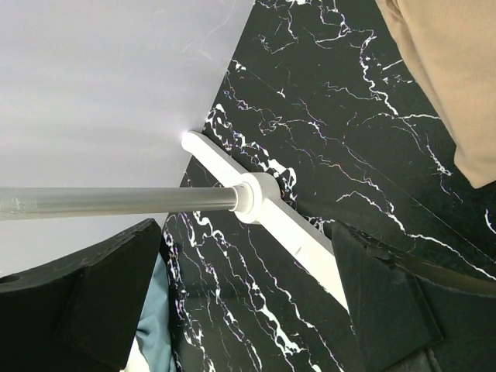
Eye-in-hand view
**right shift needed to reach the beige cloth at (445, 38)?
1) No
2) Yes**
2) Yes

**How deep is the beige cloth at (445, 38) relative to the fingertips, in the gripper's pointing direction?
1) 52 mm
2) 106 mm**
2) 106 mm

